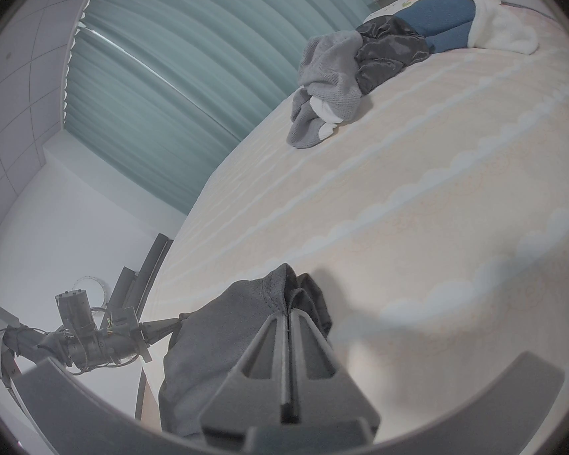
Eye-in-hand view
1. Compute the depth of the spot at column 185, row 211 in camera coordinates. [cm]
It's about 239.2 centimetres away.
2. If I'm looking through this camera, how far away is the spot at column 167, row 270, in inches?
26.3 inches or so.
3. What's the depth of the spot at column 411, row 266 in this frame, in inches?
3.5 inches from the camera.
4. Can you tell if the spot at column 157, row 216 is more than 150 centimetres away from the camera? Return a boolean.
True
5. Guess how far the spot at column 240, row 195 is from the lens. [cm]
40.2 centimetres or so.
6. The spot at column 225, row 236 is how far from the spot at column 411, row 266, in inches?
Just about 12.4 inches.
